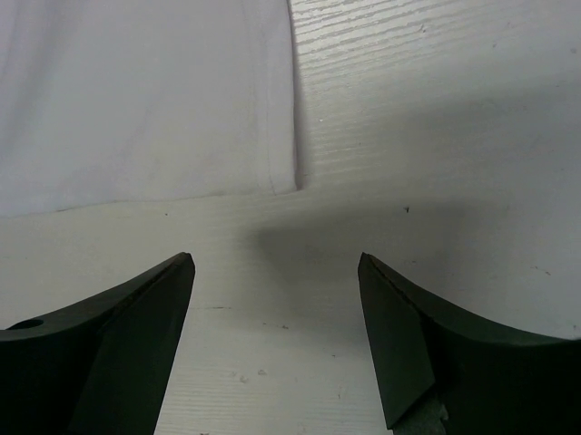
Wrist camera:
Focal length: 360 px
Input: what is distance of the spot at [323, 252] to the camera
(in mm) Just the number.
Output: 182
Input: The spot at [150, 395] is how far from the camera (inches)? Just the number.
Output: 4.1
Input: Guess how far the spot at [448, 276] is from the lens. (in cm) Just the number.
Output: 17.1
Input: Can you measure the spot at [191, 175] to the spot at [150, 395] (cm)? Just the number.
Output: 11.1
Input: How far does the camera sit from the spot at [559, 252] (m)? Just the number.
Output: 0.155
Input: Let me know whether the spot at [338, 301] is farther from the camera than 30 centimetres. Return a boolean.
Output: false
